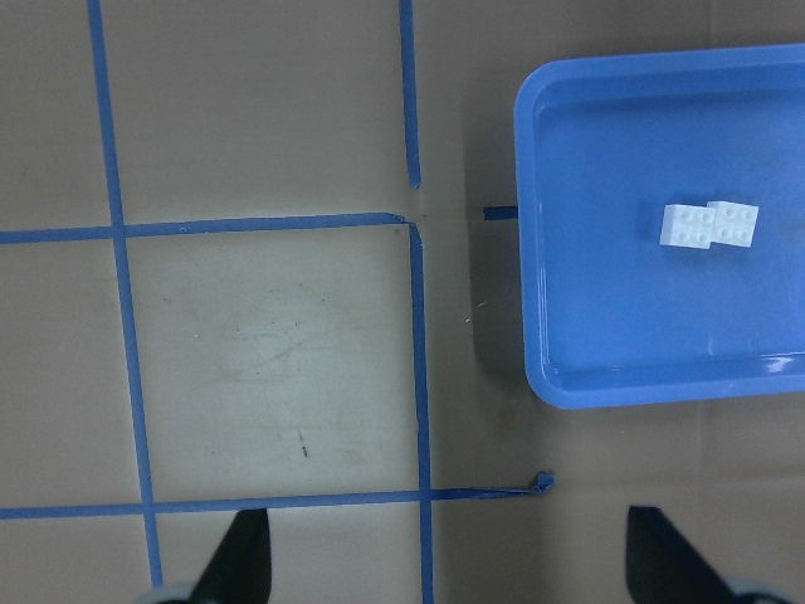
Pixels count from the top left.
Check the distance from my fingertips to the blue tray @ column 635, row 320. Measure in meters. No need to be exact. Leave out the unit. 0.38
